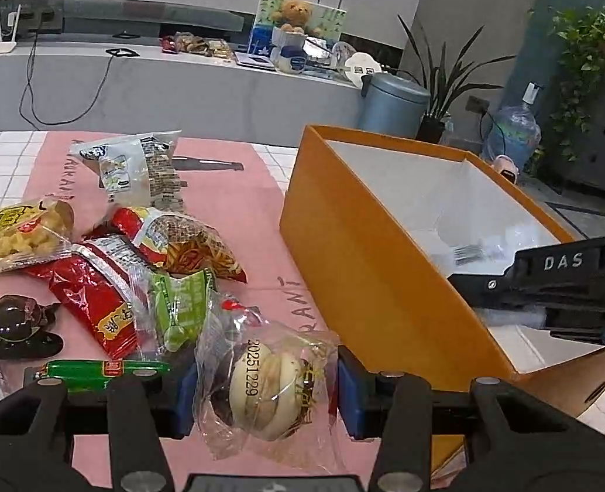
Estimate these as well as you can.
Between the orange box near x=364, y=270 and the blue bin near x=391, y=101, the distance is 139.5 cm.
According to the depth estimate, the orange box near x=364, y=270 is 29.6 cm from the camera.
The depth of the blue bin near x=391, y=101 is 154.3 cm.
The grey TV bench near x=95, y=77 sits 130.3 cm from the camera.
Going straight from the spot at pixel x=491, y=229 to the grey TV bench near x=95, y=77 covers 137.3 cm.
